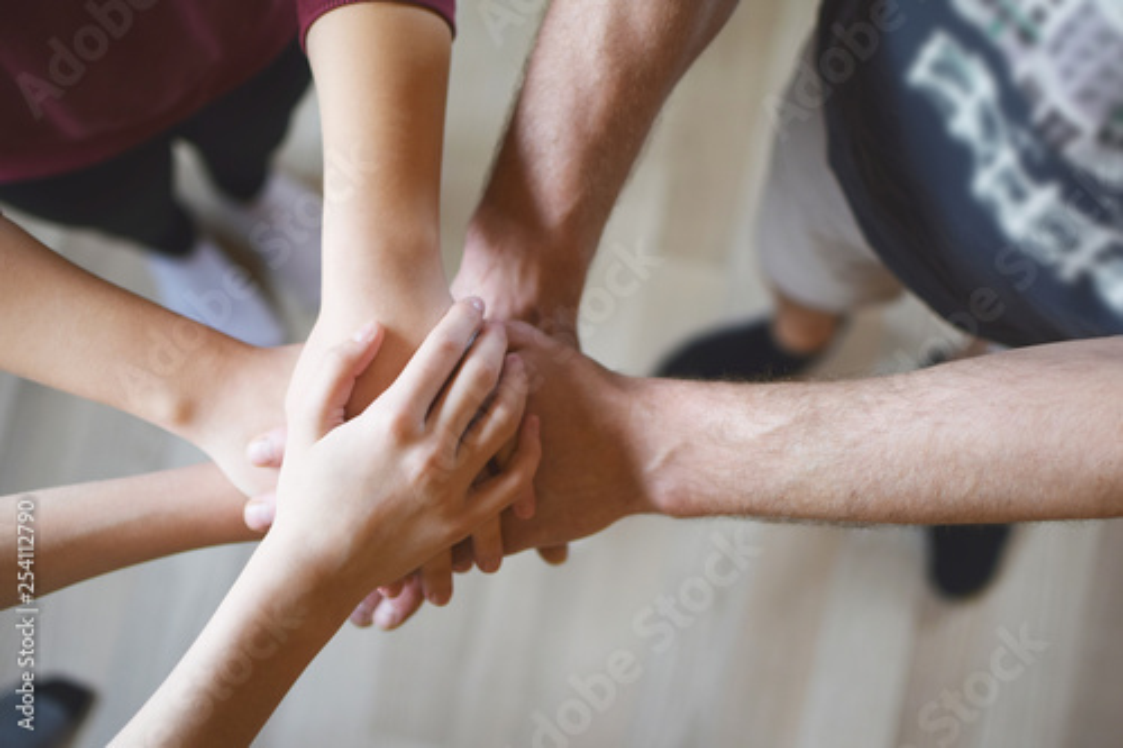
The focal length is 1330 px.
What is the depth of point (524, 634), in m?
1.350
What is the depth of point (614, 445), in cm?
97.3
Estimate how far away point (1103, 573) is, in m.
1.366
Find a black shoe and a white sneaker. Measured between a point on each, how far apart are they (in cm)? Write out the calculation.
Black shoe: at (735, 356), depth ≈ 141.9 cm
White sneaker: at (216, 295), depth ≈ 136.0 cm
Gap in the image plane ≈ 54.0 cm
Depth gap = 141.9 - 136.0 = 5.9 cm
Total distance = √(gap in the image plane² + depth gap²) = √(54.0² + 5.9²) = 54.3 cm
